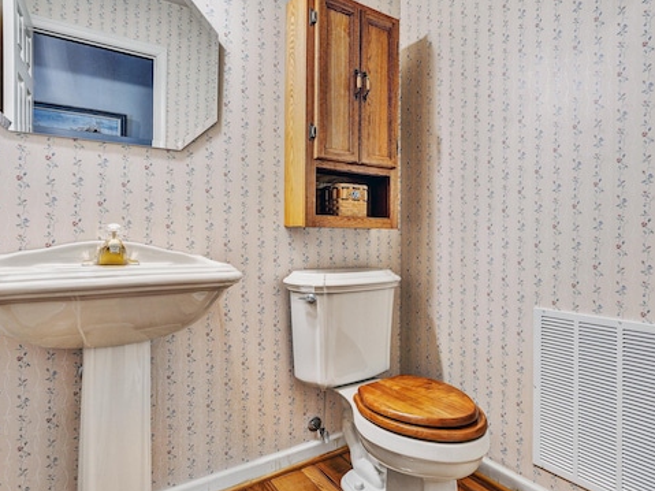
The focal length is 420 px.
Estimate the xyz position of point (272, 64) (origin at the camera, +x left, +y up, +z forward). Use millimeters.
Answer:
(202, 685, 1595)

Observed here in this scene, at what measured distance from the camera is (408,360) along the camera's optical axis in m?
1.93

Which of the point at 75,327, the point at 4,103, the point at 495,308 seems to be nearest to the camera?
the point at 75,327

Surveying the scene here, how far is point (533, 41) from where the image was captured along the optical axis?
137cm

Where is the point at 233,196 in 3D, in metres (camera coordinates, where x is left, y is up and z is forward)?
(0.33, 0.18, 1.52)

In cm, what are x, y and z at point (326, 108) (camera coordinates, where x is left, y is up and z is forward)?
(0, 50, 153)

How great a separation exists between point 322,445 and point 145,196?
118 cm

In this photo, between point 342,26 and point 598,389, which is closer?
point 598,389

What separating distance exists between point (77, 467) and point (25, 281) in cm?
73

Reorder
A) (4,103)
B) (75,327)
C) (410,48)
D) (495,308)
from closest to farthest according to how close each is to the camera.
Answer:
(75,327) → (4,103) → (495,308) → (410,48)

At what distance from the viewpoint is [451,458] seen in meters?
1.07

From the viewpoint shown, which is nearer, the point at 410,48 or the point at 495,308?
the point at 495,308

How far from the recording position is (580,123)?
1.25 meters

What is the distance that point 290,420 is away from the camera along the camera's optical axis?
1664mm

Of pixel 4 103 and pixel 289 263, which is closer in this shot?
pixel 4 103

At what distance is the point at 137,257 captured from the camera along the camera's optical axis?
131 cm

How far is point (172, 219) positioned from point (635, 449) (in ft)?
5.08

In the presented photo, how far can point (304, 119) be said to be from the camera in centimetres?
151

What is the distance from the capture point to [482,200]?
1.56 m

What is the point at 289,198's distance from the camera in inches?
62.8

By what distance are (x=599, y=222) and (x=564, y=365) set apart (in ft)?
1.53

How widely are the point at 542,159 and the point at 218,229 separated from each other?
114cm

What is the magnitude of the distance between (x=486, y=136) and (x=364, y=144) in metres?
0.47
